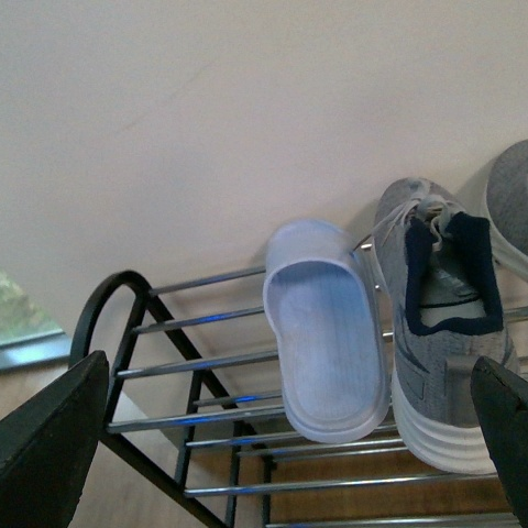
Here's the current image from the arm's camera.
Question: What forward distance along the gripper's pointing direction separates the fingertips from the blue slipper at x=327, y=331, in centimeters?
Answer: Approximately 22.7 centimeters.

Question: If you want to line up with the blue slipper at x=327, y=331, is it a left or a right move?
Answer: Right.

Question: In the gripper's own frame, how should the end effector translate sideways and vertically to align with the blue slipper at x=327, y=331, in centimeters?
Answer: Right: 5.4 centimeters, down: 16.8 centimeters.

